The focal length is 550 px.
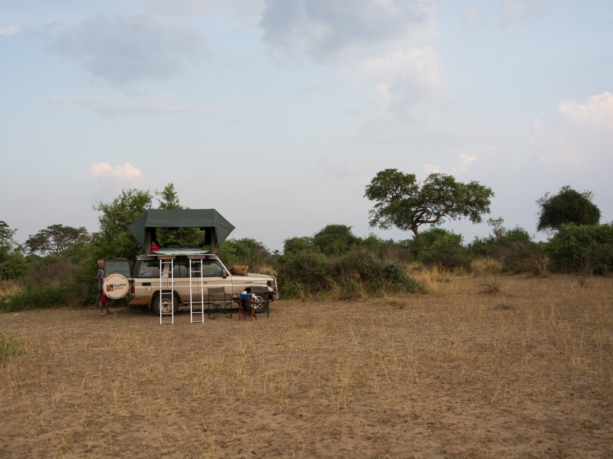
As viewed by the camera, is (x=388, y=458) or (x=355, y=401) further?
(x=355, y=401)

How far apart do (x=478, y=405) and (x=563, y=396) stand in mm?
1018

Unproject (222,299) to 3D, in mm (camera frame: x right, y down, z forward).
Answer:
(-2191, 1827, 14299)

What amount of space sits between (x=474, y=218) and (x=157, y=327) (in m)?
30.1

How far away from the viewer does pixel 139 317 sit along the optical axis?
14.4 meters

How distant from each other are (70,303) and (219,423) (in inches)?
533

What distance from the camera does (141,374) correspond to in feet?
25.1

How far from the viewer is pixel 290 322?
12.7 m

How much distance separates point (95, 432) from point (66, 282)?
45.3 ft

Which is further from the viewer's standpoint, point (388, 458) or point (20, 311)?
point (20, 311)

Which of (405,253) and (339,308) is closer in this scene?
(339,308)

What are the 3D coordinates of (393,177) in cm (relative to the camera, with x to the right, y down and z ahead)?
(607, -368, 3875)

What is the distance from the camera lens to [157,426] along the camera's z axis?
17.8 feet

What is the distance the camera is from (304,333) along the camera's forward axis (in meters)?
10.9

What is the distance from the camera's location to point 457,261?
2707 cm

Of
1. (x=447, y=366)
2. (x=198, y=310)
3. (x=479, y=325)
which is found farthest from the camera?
(x=198, y=310)

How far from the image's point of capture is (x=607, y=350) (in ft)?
27.3

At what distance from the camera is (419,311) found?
45.5 ft

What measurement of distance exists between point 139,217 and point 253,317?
553 cm

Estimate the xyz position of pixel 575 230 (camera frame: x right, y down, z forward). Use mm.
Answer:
(11767, 39, 24293)

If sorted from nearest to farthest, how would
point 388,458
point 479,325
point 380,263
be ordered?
point 388,458 → point 479,325 → point 380,263

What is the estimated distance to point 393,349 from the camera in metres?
8.97

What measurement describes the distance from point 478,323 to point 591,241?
48.4 feet
